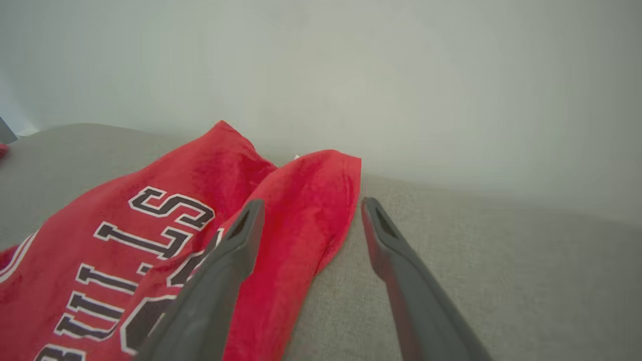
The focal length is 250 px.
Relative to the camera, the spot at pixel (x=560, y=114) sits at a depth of 13.0 inches.
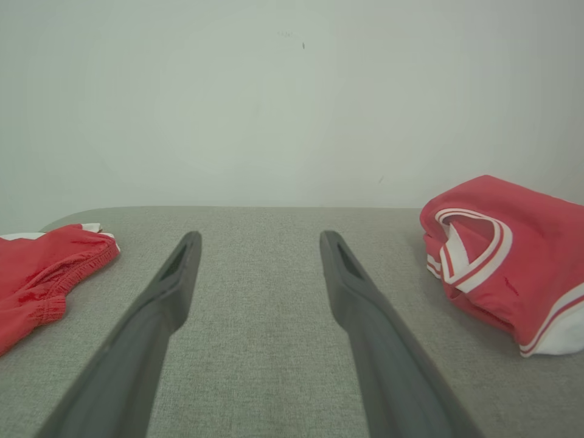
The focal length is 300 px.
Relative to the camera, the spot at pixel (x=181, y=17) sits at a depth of 20.0 inches.
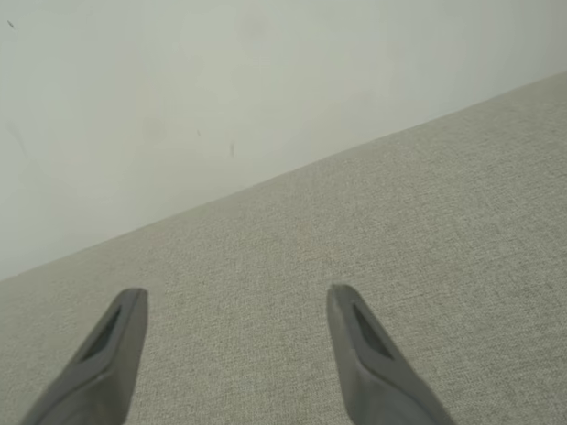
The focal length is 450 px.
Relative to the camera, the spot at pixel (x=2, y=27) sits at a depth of 22.5 inches.
